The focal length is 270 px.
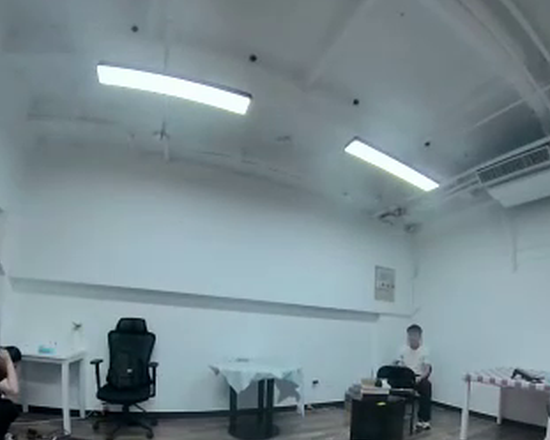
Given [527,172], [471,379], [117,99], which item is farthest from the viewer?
[117,99]

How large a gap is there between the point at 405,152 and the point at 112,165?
3.729 metres

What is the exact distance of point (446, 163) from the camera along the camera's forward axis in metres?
3.388

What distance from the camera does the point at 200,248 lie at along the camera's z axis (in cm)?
340.9

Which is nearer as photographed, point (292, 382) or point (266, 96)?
point (292, 382)

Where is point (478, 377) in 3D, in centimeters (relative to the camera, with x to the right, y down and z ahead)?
(201.1, 145.8, 183.9)

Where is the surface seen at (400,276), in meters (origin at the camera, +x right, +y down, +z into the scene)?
(2.184, 0.911, 4.282)

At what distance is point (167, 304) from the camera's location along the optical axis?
309.2 cm

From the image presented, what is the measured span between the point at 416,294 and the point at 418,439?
2.696m

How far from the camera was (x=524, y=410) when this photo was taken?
1750 mm

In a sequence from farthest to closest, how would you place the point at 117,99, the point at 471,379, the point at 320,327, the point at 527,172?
the point at 320,327, the point at 117,99, the point at 527,172, the point at 471,379

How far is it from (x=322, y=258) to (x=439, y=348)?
2396 mm

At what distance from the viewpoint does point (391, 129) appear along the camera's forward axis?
311.5 centimetres

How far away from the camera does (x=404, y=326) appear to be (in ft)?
13.236

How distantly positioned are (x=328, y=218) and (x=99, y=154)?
3.246m

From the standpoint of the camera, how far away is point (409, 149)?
10.900 feet

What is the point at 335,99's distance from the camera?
290.8 centimetres

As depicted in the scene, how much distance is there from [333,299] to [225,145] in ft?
8.378

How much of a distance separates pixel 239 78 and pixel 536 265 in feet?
13.307

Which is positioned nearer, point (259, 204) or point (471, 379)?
point (471, 379)

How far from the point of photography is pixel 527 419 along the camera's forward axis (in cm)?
165.5

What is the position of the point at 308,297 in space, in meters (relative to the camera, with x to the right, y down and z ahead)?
(0.455, 1.075, 3.628)

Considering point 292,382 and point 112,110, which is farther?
point 112,110
